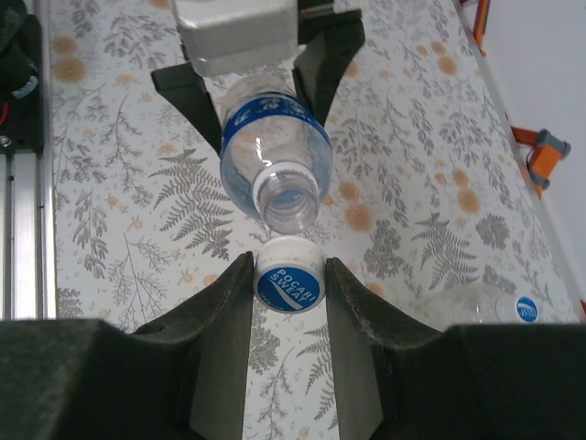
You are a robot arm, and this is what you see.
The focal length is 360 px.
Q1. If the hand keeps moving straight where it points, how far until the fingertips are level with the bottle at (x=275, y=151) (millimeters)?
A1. 55 millimeters.

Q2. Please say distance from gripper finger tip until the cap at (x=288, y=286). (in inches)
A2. 0.5 inches.

